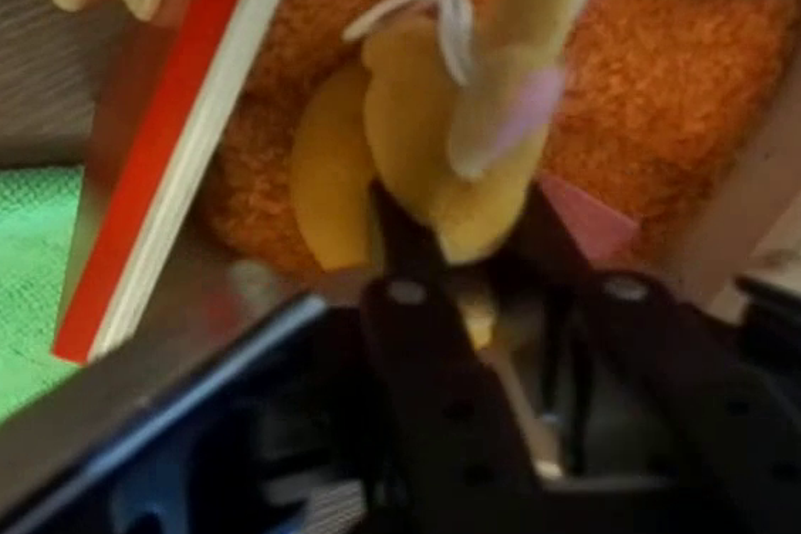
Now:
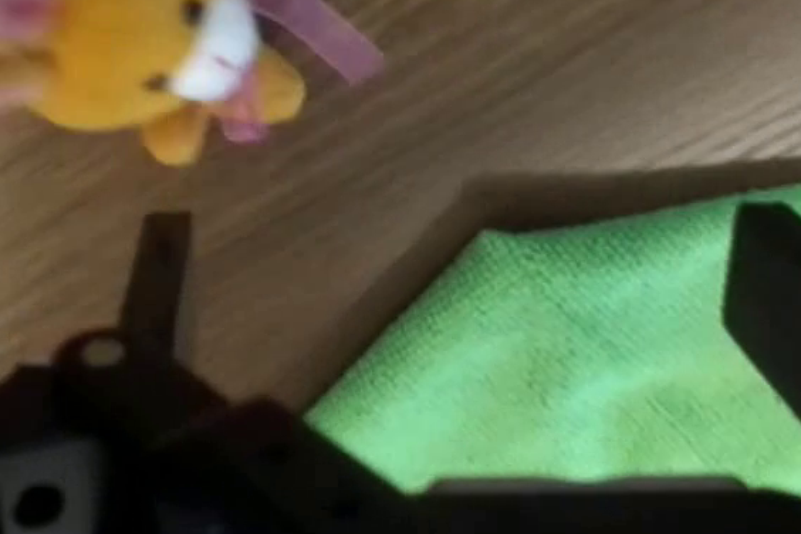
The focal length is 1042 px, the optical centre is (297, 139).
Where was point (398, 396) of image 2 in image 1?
out of view
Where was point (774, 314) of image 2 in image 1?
on the gripper
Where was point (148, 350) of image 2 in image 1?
on the gripper
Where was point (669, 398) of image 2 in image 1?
out of view
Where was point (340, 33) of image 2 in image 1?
out of view
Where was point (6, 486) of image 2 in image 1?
on the gripper
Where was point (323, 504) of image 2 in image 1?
on the gripper
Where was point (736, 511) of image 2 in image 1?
on the gripper
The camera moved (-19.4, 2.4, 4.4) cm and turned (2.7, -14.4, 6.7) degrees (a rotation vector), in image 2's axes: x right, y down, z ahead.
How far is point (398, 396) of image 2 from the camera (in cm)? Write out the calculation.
In image 1: out of view, so can't triangulate
Estimated depth ≈ 24.9 cm
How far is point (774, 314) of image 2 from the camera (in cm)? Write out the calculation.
In image 1: it moves with the camera, so can't triangulate
Estimated depth ≈ 15.1 cm
